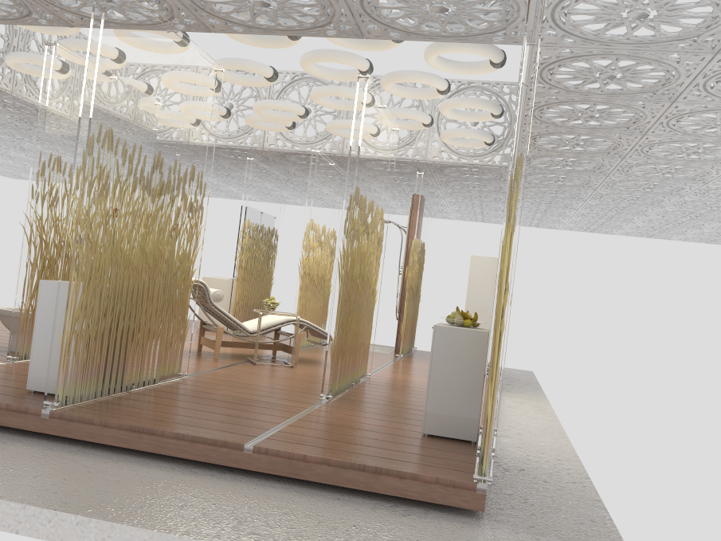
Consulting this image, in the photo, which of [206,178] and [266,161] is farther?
[266,161]

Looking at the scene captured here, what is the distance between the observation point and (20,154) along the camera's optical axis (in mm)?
14208

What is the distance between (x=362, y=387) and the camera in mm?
6505

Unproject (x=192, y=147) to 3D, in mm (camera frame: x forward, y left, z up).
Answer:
(5468, 1308, 954)

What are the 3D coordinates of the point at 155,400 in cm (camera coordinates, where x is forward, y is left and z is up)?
(474, 138, -88)

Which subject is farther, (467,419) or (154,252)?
(154,252)

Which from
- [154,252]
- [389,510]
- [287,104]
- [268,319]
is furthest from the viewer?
[287,104]

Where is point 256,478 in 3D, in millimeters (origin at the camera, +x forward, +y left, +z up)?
(3783, 561, -1117)

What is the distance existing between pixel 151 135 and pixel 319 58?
237 centimetres

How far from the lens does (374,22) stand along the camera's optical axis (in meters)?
5.03

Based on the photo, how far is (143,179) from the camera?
4790mm

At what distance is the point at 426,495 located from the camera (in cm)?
358

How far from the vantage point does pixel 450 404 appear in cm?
460

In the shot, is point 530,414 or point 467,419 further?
point 530,414

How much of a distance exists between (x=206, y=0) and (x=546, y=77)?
9.06 ft

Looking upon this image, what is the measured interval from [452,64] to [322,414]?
351 cm

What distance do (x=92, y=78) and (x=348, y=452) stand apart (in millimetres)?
2668

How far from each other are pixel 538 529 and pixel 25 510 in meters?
2.38

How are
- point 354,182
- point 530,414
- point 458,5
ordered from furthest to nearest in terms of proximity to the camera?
point 530,414 → point 354,182 → point 458,5

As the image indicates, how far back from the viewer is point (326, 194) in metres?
9.71

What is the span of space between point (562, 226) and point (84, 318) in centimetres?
1346

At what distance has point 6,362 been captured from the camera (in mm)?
5573

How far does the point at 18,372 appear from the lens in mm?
5167
